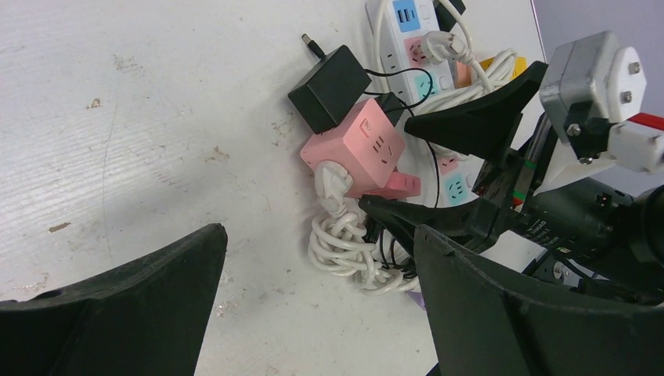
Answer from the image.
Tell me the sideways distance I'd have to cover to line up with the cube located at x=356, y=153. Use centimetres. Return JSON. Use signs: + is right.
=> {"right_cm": 2.5}
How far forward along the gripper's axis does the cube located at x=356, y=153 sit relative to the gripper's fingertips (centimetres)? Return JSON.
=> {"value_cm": 11.6}
